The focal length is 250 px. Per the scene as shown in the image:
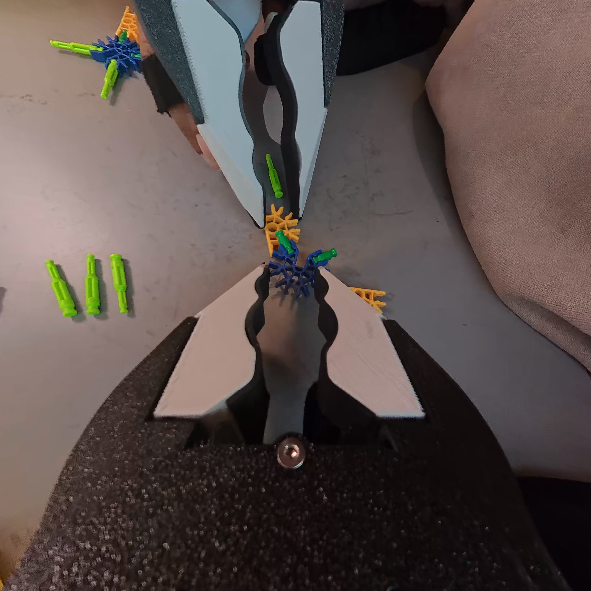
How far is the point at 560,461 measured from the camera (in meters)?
0.154

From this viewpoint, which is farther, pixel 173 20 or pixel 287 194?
pixel 287 194

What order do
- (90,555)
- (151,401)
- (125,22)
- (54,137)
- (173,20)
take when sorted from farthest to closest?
(125,22), (54,137), (173,20), (151,401), (90,555)

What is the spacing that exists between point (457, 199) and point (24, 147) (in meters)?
0.315

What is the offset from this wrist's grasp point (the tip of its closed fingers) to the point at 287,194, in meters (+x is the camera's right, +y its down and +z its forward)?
(-0.006, -0.062, 0.034)

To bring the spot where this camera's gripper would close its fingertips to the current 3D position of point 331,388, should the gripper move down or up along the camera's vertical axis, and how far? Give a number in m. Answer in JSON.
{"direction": "down", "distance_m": 0.041}

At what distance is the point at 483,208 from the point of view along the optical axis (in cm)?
17.8

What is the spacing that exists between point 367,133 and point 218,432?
0.810 feet

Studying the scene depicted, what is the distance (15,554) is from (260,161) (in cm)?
25.4

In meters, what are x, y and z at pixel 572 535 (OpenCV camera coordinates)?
(0.140, 0.121, 0.125)

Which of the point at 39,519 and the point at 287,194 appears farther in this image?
the point at 287,194

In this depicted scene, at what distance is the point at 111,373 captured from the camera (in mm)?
137

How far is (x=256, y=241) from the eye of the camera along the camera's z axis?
0.172 m

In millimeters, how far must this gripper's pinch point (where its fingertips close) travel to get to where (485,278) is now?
148

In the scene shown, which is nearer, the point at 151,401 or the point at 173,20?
the point at 151,401

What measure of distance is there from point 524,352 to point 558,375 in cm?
2.7

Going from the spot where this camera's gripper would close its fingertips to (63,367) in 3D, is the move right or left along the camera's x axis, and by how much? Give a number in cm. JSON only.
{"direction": "left", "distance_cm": 12.5}

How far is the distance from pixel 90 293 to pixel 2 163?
0.116 meters

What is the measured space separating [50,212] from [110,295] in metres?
0.070

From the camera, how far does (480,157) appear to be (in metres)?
0.176

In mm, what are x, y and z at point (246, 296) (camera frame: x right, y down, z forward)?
(-21, 1, 108)

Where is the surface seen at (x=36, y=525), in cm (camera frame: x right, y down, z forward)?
(-11.9, 10.6, 11.4)

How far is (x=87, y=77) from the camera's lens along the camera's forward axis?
193mm

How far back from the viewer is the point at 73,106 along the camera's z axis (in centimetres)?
18.3

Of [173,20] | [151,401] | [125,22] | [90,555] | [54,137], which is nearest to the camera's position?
[90,555]

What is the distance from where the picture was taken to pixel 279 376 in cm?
14.8

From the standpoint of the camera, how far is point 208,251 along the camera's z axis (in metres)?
0.165
